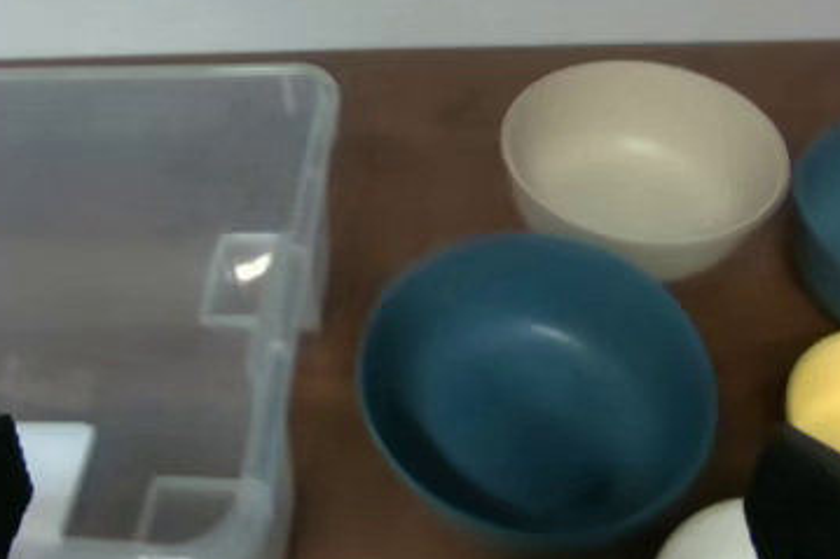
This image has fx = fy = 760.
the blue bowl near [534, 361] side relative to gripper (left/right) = right
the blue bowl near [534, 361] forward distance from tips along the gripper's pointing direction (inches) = 11.2
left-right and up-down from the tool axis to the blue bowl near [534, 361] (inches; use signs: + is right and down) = (3.5, 7.5)
